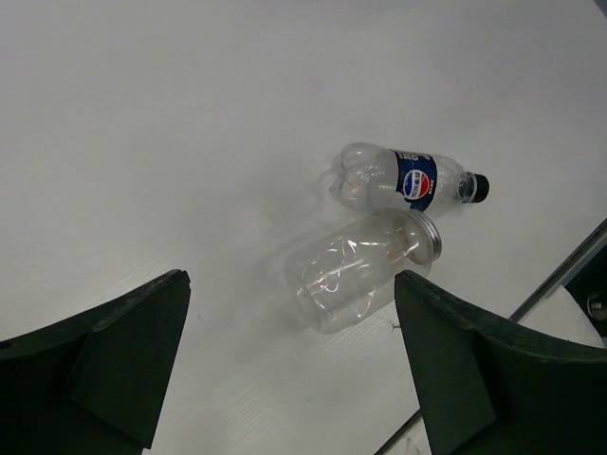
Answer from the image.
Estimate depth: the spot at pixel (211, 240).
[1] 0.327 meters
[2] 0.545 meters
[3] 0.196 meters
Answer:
1
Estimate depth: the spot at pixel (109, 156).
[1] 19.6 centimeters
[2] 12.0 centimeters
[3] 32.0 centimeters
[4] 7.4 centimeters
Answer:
3
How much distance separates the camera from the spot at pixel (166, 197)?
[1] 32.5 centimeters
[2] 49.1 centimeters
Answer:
1
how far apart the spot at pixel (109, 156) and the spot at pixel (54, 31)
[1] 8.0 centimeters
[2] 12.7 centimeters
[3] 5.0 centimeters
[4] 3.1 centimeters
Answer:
2
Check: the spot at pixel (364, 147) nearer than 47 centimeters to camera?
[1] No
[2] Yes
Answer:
2
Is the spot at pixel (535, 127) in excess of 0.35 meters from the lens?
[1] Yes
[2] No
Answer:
1
